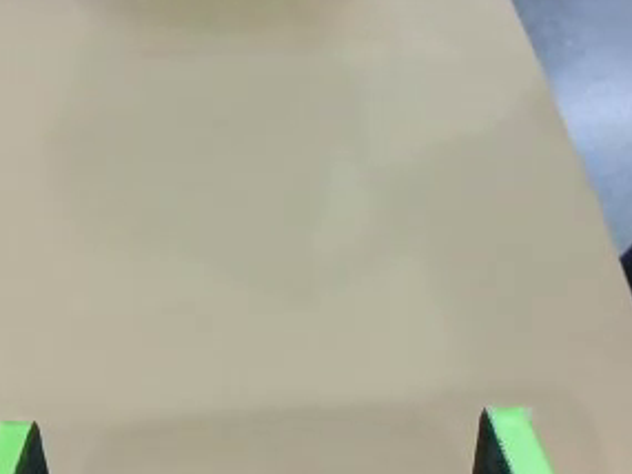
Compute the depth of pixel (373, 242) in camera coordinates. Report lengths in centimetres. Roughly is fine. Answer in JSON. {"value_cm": 59}
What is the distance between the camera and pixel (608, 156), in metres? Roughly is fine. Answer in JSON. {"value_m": 1.86}
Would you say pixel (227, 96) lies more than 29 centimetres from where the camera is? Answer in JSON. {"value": true}
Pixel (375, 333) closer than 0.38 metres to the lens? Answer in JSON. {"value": false}
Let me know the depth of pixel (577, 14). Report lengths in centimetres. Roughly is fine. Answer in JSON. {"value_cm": 211}
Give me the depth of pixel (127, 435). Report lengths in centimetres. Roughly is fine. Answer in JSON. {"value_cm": 51}
